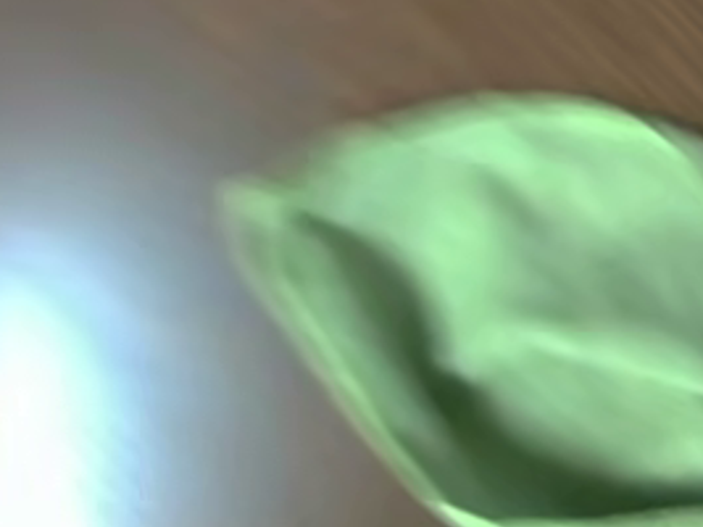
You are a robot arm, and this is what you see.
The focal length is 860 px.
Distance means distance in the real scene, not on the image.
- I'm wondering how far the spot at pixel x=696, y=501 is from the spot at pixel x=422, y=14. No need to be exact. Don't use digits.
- twenty-one centimetres
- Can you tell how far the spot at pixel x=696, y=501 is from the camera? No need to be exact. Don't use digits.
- thirty-two centimetres
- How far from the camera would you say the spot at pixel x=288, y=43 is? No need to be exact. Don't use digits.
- thirty-one centimetres
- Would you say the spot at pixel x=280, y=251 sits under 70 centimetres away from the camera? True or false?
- true
